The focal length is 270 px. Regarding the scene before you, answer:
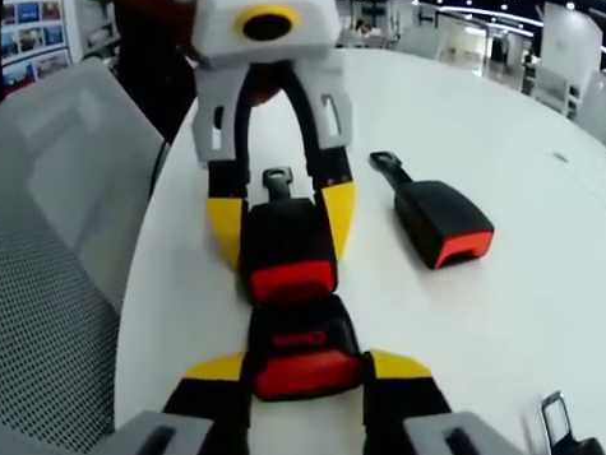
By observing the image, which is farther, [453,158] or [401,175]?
[453,158]

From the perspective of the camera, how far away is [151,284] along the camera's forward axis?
16.8 cm

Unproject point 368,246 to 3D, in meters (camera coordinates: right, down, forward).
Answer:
(0.045, 0.013, 0.182)

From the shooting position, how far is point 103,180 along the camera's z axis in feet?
0.790

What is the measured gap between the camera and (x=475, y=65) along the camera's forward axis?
12.879 ft

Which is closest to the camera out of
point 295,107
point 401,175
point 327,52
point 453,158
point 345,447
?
point 345,447

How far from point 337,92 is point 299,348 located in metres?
0.142

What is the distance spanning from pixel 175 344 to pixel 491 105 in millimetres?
738

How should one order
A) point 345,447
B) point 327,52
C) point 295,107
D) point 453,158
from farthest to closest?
point 453,158 → point 295,107 → point 327,52 → point 345,447

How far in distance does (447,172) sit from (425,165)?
25 mm

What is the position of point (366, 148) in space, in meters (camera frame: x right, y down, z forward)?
(0.072, -0.090, 0.292)

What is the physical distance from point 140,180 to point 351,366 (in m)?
0.316

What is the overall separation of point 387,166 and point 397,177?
2.3 centimetres

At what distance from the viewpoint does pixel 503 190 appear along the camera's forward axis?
0.227 m

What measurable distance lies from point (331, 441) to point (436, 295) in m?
0.104

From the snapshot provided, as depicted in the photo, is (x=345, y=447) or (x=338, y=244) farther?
(x=338, y=244)

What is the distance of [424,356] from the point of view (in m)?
0.121

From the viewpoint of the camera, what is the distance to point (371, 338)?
13.3cm

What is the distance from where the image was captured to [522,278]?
0.148 meters

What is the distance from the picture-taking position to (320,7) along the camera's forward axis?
8.8cm

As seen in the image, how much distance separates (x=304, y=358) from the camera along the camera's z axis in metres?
0.101

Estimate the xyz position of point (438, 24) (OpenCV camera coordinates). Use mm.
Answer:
(2915, -4394, 4043)

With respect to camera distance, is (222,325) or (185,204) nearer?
(222,325)
